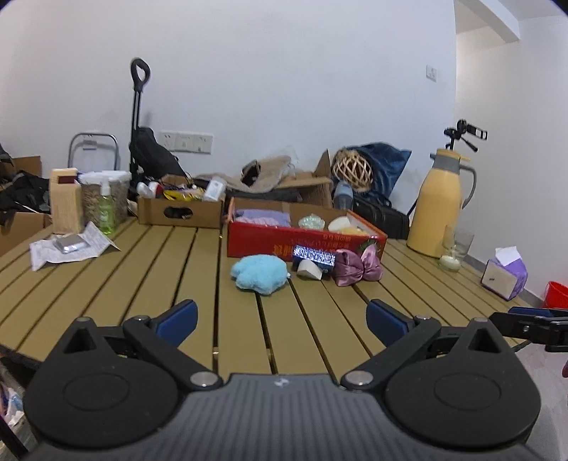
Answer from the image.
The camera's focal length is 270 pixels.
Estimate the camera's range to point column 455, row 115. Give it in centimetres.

~132.5cm

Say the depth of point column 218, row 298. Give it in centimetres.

~36.8cm

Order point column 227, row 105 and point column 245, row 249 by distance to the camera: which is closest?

Point column 245, row 249

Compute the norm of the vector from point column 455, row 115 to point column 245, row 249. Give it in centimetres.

~167.2cm

